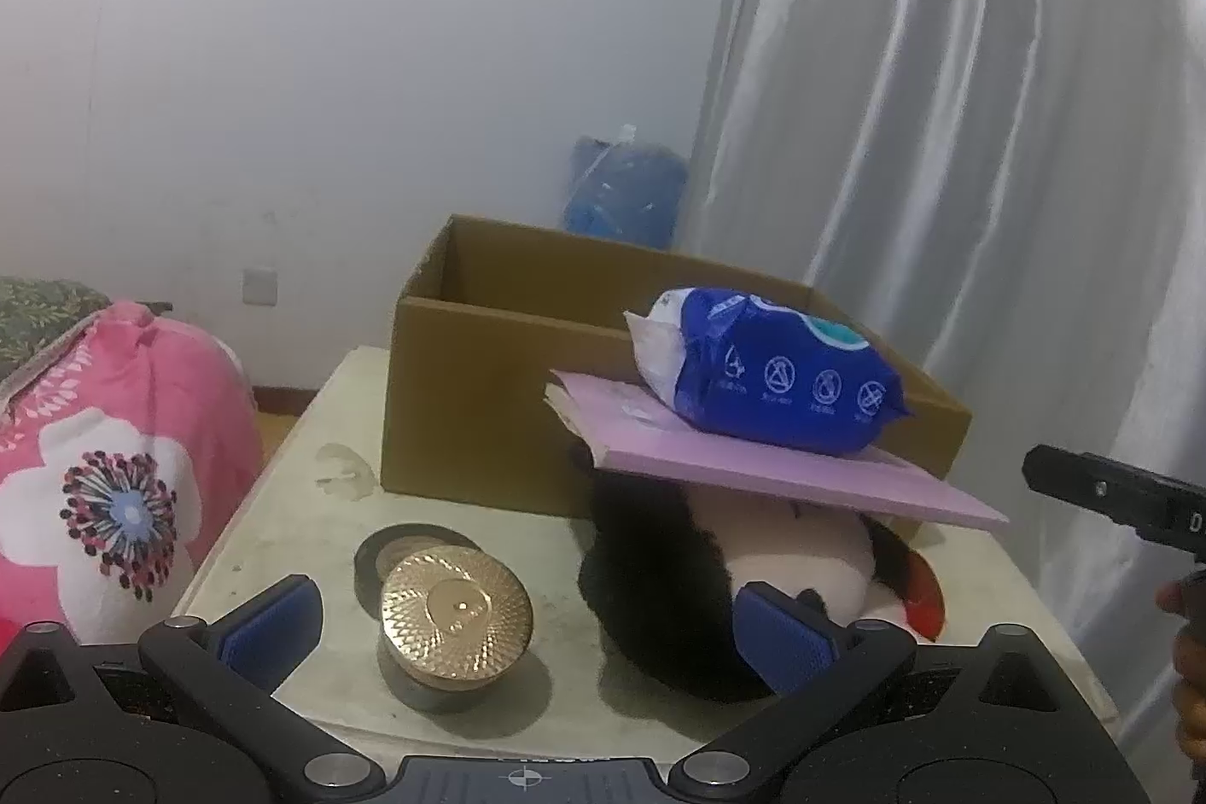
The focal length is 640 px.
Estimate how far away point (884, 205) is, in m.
0.564
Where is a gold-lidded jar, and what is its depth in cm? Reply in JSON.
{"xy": [457, 616], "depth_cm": 20.7}
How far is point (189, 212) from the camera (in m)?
1.184
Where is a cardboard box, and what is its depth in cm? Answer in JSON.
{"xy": [457, 397], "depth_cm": 29.1}
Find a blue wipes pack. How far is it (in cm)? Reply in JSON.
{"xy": [746, 366], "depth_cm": 23.2}
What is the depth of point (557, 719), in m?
0.221
